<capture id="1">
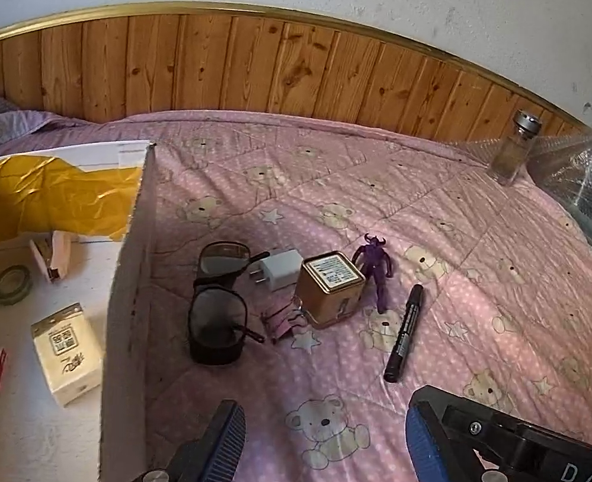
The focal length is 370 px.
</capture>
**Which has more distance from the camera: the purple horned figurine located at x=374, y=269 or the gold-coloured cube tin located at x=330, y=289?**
purple horned figurine

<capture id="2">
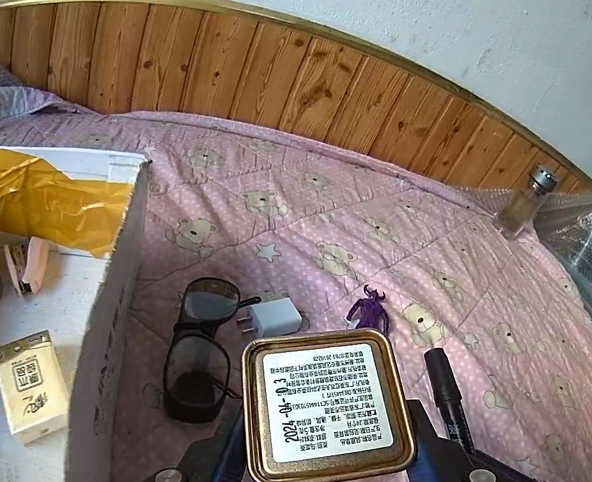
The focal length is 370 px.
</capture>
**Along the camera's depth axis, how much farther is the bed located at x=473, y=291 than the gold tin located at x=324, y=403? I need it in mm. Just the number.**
414

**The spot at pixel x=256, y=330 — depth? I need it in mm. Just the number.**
321

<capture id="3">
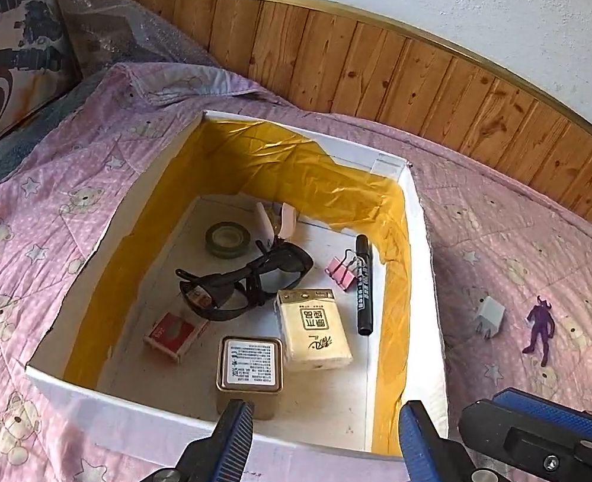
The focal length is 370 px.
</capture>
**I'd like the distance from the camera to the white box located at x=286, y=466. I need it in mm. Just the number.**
168

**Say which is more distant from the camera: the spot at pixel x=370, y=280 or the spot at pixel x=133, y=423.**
spot at pixel x=370, y=280

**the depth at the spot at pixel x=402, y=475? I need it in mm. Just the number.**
162

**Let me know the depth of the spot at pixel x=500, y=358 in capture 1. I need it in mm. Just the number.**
346

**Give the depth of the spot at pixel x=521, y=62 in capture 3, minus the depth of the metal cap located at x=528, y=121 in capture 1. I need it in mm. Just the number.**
-119

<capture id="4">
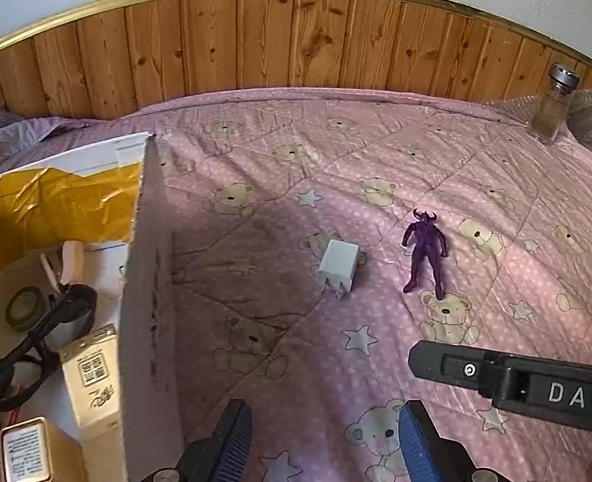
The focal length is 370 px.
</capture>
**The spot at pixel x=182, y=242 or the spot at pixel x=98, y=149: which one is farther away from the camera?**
spot at pixel x=182, y=242

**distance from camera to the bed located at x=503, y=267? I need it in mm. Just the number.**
353

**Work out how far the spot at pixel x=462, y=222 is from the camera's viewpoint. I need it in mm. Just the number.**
390

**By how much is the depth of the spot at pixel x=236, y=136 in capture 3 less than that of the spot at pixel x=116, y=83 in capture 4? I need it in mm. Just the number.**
180

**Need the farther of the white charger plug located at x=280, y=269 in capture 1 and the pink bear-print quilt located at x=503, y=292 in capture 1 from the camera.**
pink bear-print quilt

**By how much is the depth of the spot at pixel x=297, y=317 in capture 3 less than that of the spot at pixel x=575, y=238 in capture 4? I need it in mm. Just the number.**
93

